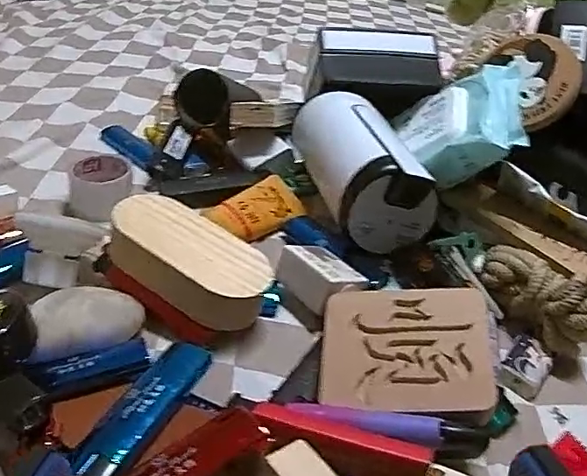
Input: The point at x=418, y=16: more than 56 cm from the lens or not? Write 1 for yes and 0 for no.
Output: 1
Input: The point at x=260, y=464: more than 40 cm from the lens or not? Write 1 for yes and 0 for no.
Output: 0
Input: The point at x=171, y=470: more than 7.2 cm from the lens or not? Write 1 for yes and 0 for no.
Output: 1
Input: The point at x=250, y=257: more than 40 cm from the lens or not? Write 1 for yes and 0 for no.
Output: 0
Input: The point at x=188, y=139: more than 57 cm from the lens or not? Write 1 for yes and 0 for no.
Output: 0
Input: The point at x=205, y=150: more than 25 cm from the lens or not? Write 1 for yes and 0 for no.
Output: 1
Input: Let me know the depth of the point at x=251, y=224. Report lengths in centimetres.
Output: About 33.3 cm.
Input: Between the point at x=171, y=470 and the point at x=260, y=464, how far is it (centimetres)?
Output: About 3.1 cm.
